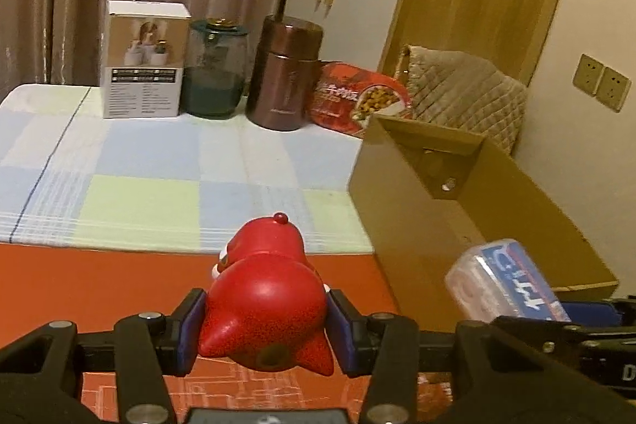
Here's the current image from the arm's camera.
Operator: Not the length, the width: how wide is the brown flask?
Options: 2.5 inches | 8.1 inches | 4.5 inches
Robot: 4.5 inches
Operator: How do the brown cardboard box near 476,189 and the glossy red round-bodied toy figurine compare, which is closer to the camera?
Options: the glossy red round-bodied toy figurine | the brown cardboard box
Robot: the glossy red round-bodied toy figurine
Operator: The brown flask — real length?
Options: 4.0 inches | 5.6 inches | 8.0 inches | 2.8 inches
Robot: 8.0 inches
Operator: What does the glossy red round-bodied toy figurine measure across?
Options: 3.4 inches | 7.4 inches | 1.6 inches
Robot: 1.6 inches
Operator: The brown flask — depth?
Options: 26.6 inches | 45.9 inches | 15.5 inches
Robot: 26.6 inches
